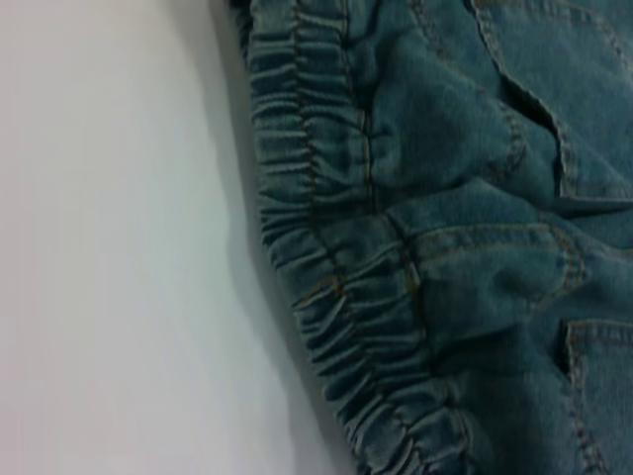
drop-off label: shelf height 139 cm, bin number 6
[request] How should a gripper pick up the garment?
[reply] Pinch a thick fold of the fabric firmly and lift slowly so it doesn't slip.
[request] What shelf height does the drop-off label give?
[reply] The label gives a shelf height of 139 cm.
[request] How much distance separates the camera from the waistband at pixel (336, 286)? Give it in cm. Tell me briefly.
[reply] Depth: 20.0 centimetres.
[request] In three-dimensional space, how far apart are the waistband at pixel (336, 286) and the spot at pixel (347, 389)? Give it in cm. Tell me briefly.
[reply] Close to 3.4 centimetres.
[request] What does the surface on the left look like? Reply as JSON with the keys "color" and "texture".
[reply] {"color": "white", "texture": "smooth"}
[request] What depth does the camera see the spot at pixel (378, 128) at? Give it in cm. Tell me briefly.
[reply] 21.9 centimetres, roughly.
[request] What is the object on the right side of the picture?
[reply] Blue denim clothing with pockets
